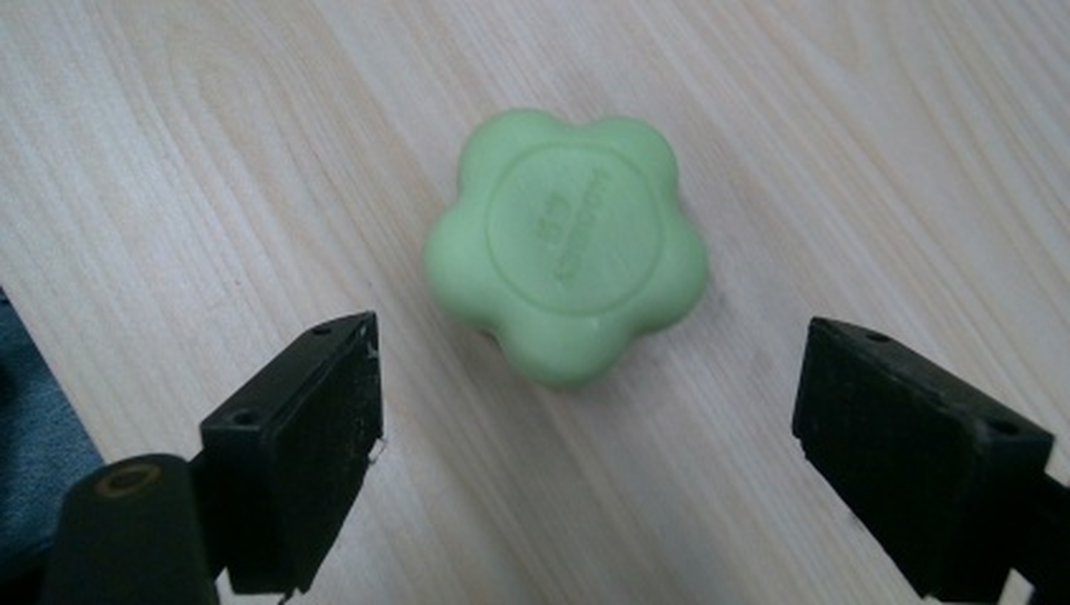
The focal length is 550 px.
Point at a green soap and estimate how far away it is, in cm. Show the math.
Pixel: (566, 250)
Edges: (448, 312), (676, 158)
Apparent span = sqrt((676 - 448)^2 + (312 - 158)^2) = 275 px
Actual span ≈ 6.3 cm
Distance from the camera = focal length * actual span / apparent span = 550 * 6.3 / 275 = 12.6 cm
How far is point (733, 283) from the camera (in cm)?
15.9
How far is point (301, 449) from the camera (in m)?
0.07
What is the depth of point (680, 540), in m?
0.15
